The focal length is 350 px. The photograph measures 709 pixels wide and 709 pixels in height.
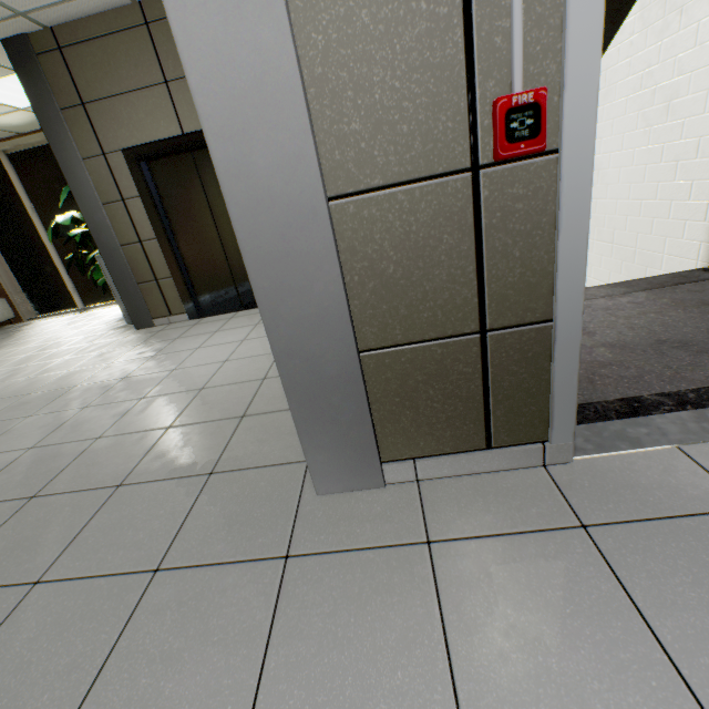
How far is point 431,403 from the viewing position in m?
1.33

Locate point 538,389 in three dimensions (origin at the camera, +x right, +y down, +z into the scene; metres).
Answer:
(0.67, 0.13, 1.29)

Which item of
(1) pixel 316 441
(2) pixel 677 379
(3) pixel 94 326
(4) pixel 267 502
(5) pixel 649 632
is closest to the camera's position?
(5) pixel 649 632

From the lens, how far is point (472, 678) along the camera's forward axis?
86 cm

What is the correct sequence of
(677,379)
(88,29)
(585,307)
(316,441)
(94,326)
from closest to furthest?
(316,441) → (677,379) → (585,307) → (88,29) → (94,326)

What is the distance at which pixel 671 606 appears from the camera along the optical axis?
91 cm

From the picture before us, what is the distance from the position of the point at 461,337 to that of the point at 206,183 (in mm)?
4327

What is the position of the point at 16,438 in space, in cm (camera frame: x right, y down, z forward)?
(-245, 61, 257)

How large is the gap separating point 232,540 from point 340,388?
0.74m

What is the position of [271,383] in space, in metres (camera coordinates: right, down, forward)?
(-0.60, 0.21, 2.57)

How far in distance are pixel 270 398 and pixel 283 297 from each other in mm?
1354

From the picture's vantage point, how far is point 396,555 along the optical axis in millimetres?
1184

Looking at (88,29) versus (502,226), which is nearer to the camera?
(502,226)

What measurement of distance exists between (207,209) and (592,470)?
15.5ft

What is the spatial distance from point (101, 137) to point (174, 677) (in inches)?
204

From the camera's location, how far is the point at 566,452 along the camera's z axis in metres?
1.38

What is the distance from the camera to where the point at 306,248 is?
108 cm

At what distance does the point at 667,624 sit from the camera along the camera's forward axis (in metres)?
0.88

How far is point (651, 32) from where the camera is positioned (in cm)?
327

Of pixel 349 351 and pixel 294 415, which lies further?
pixel 294 415

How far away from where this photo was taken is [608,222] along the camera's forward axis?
4.29 meters

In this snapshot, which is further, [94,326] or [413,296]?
[94,326]

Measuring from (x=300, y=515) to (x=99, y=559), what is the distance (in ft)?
2.68
